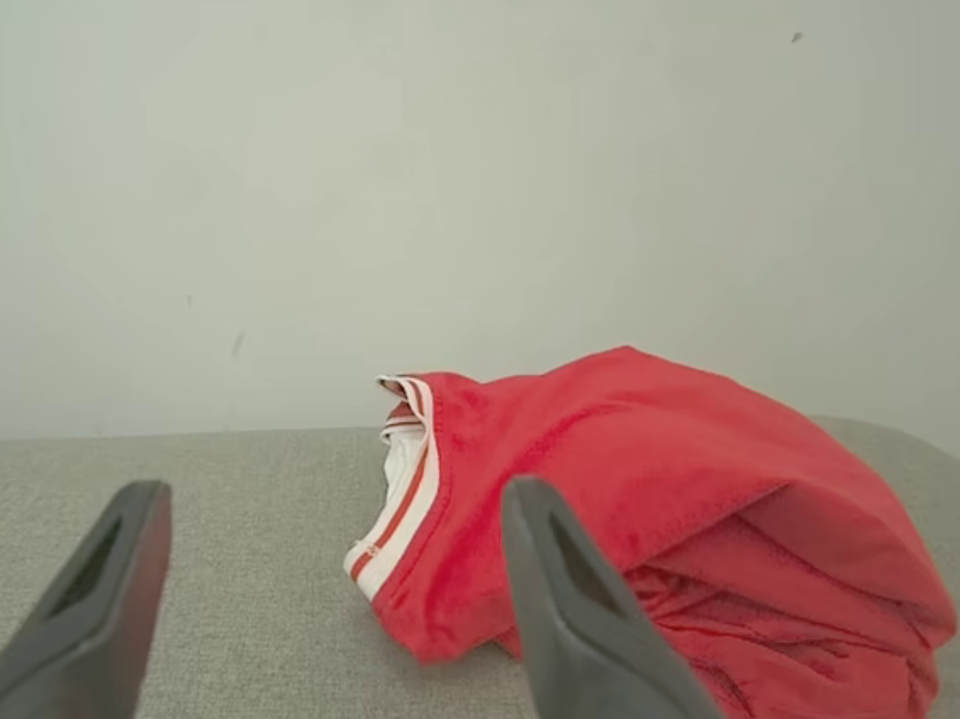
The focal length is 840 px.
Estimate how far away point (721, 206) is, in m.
0.566
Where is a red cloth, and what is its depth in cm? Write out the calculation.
Pixel: (759, 538)
Edge pixels: (389, 474), (949, 597)
Size in the image = √((949 - 389)² + (597 - 474)²) = 573 px
True size ≈ 18.8 cm
Distance = focal length · true size / size in the image = 840 · 18.8 / 573 = 27.6 cm
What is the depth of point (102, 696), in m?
0.081
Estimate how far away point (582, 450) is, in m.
0.292
